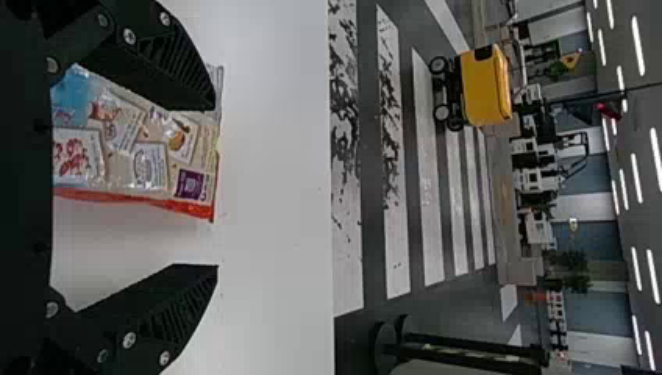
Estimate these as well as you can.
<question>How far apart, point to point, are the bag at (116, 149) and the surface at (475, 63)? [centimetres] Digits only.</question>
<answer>370.9</answer>
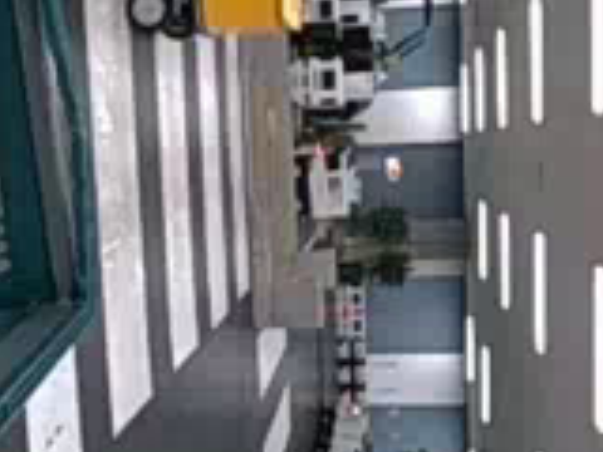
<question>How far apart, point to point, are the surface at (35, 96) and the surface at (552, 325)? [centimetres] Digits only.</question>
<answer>809.3</answer>
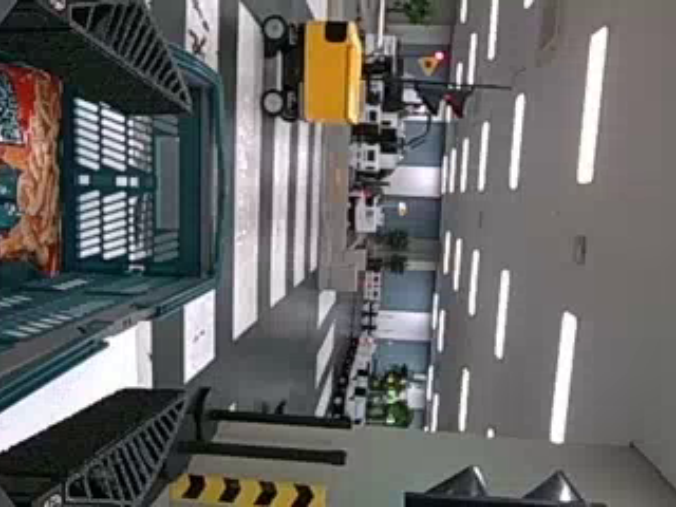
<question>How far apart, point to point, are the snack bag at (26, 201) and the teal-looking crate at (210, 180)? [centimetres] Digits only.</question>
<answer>14.6</answer>
